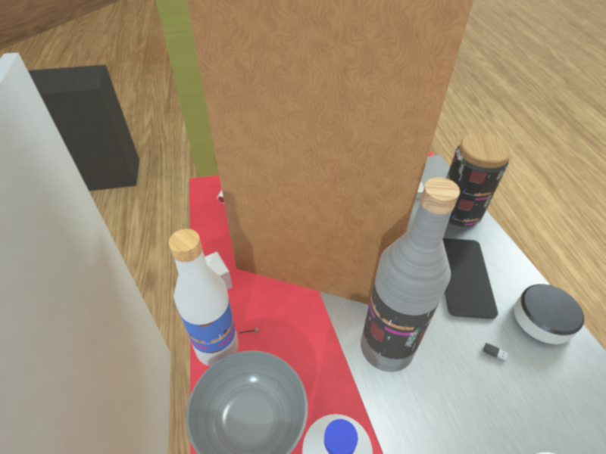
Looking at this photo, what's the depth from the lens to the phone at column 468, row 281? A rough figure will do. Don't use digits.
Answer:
Six hundred fifty-four millimetres.
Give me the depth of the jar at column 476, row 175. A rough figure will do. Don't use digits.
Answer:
Six hundred fifty-two millimetres.
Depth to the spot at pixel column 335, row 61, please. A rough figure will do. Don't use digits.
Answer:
Three hundred seventy-three millimetres.
